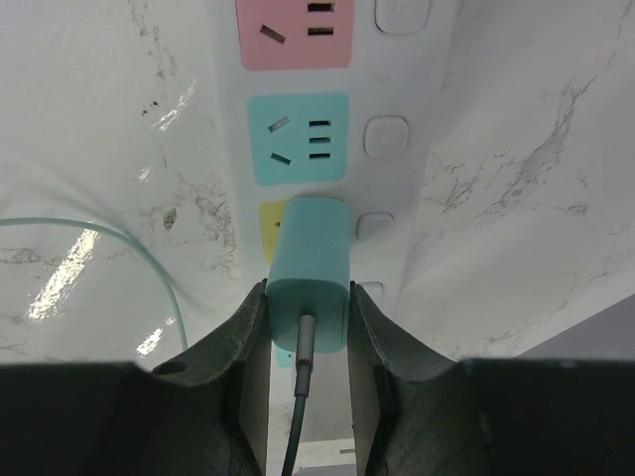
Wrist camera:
### Estimate, in the real 3D scene, the distance from the teal outlet square seen at column 297, row 139 to the yellow outlet square seen at column 268, row 220.
1) 4.5 centimeters
2) 9.2 centimeters
1)

### Give the 3D distance separating the pink outlet square seen at column 295, row 33 and the plug seen at column 310, row 248.
1) 7.8 centimeters
2) 15.7 centimeters
3) 11.1 centimeters
1)

### How far does the plug seen at column 310, row 248 lie from the point of view of this shot?
1) 8.3 centimeters
2) 14.3 centimeters
3) 42.8 centimeters
4) 24.7 centimeters
2)

